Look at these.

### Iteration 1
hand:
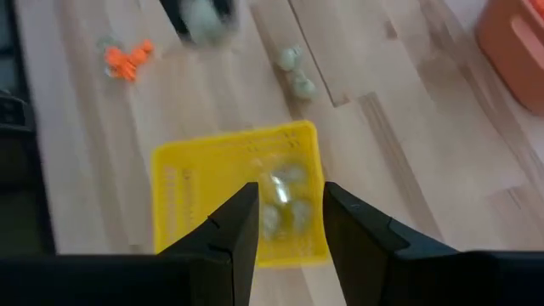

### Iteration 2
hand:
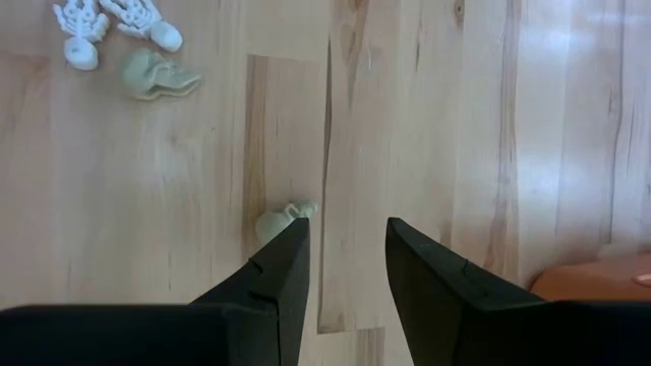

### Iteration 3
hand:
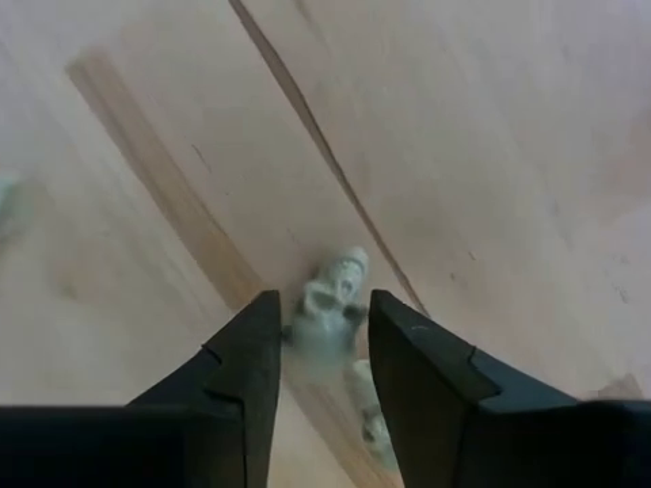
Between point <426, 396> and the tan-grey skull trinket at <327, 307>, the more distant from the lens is the tan-grey skull trinket at <327, 307>.
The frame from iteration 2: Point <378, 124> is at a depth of 19.4 cm.
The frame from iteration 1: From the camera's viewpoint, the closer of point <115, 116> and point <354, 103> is point <354, 103>.
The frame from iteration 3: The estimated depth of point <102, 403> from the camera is 12.3 cm.
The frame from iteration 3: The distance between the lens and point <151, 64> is 10.6 cm.
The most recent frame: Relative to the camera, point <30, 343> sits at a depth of 11.8 cm.
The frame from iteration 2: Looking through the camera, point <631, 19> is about 24.5 cm away.
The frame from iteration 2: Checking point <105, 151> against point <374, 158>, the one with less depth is point <105, 151>.
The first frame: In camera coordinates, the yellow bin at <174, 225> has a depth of 26.3 cm.
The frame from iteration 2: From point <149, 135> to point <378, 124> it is 12.3 cm.
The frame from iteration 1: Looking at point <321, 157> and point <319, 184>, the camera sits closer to point <319, 184>.
